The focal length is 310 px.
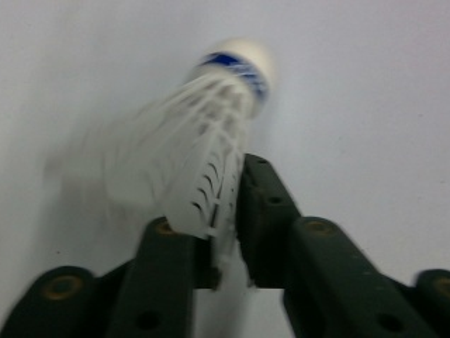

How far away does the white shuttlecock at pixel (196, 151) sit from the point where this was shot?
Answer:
about 84mm
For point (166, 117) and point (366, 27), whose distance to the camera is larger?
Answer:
point (366, 27)
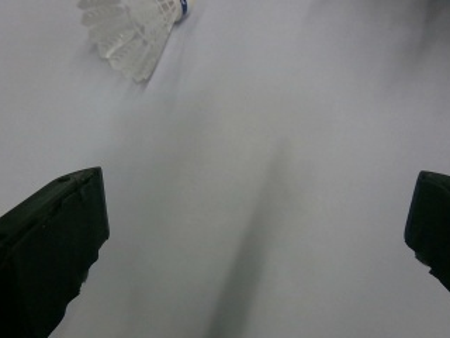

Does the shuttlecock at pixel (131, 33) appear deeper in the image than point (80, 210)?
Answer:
yes
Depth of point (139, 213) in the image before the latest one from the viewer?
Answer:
about 90mm
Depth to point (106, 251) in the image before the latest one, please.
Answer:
about 97mm
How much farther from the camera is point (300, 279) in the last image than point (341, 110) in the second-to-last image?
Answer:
62mm
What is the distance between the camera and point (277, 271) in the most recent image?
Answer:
about 188mm
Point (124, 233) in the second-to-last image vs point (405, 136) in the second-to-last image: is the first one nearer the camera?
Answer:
yes
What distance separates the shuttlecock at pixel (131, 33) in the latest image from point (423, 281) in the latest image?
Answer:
about 266mm
